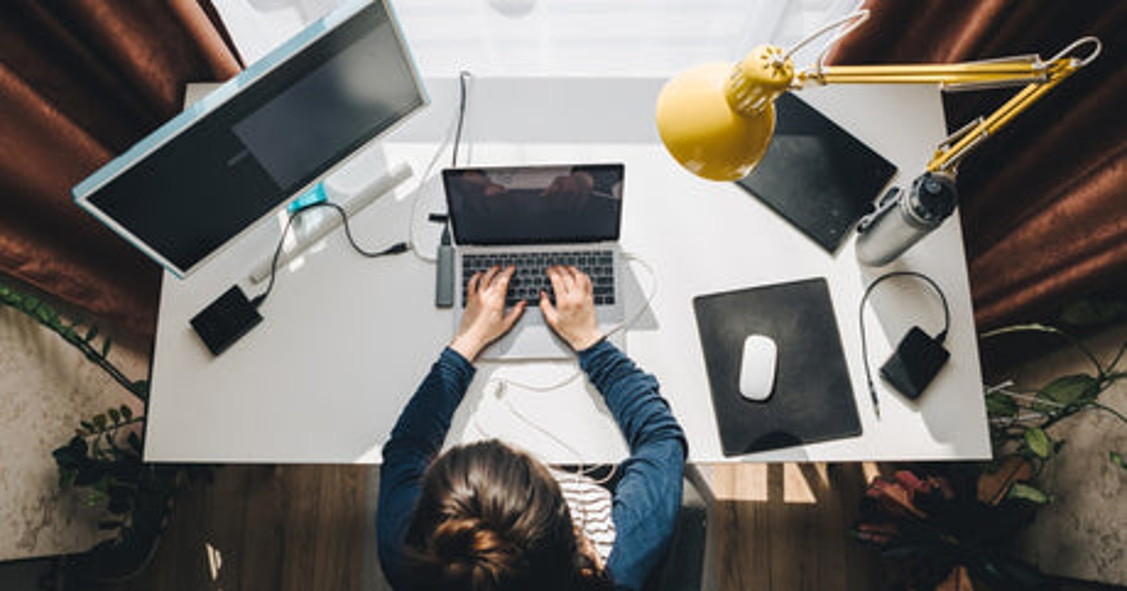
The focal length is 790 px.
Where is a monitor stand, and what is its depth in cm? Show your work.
Location: (331, 221)
Endpoints: (251, 278), (407, 165)
Size in pixels = √((407 - 251)² + (278 - 165)²) = 193 px
Actual size ≈ 33.8 cm
Depth = focal length × actual size / size in pixels = 790 × 33.8 / 193 = 138.4 cm
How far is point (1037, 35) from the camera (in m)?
1.340
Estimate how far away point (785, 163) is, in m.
1.417
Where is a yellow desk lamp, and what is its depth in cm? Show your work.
Location: (750, 89)
Endpoints: (657, 123), (1098, 50)
Size in pixels = √((1098 - 657)² + (123 - 50)²) = 447 px
Actual size ≈ 57.6 cm
Depth = focal length × actual size / size in pixels = 790 × 57.6 / 447 = 101.8 cm
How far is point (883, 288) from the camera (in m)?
1.351
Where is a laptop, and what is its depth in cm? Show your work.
Location: (537, 241)
Endpoints: (508, 167), (572, 354)
Size in pixels = √((572 - 508)² + (354 - 167)²) = 198 px
Actual size ≈ 32.5 cm
Depth = focal length × actual size / size in pixels = 790 × 32.5 / 198 = 129.7 cm
